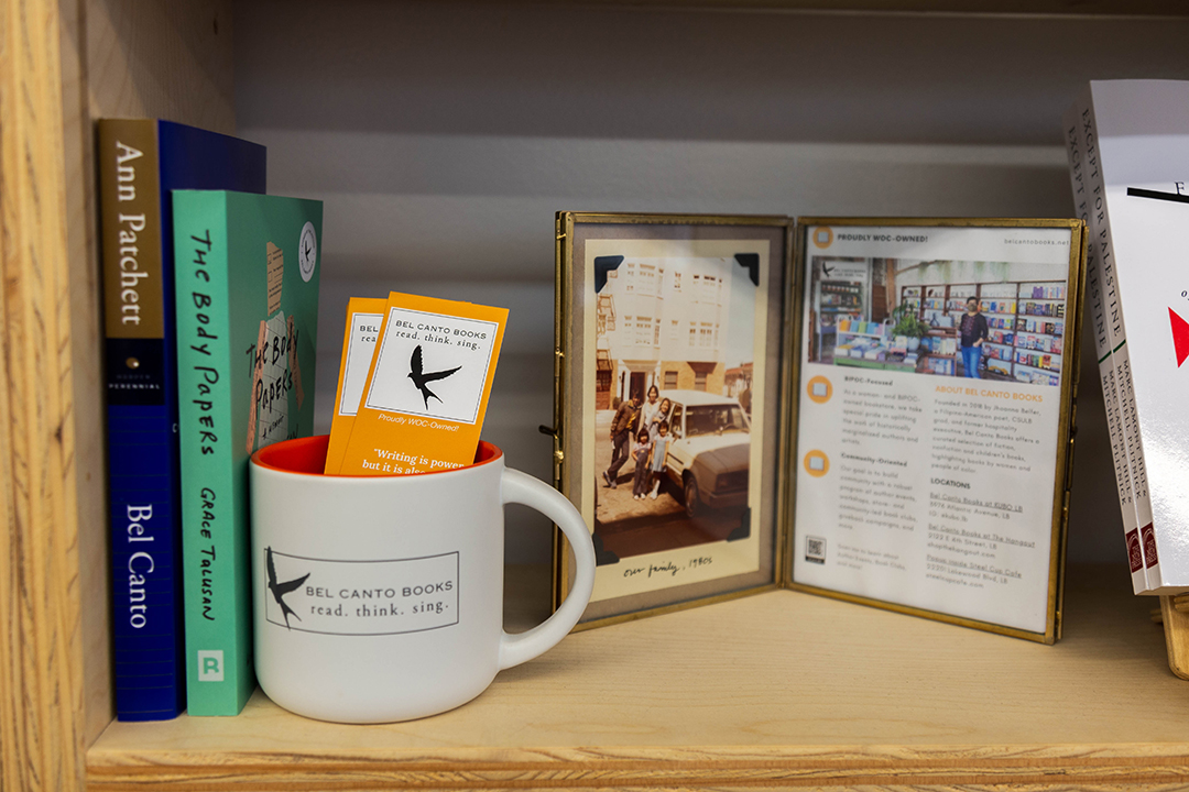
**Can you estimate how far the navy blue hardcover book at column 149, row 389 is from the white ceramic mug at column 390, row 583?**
0.105 m

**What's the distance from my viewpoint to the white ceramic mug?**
0.393 m

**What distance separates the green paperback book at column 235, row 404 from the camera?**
0.399 m

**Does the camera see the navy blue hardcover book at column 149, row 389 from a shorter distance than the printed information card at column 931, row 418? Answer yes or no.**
yes

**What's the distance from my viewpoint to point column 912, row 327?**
0.489 m

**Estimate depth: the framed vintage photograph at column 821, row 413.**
0.513 m

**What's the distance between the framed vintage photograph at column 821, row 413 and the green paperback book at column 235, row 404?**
0.254 m

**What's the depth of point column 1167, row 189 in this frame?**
0.449 m

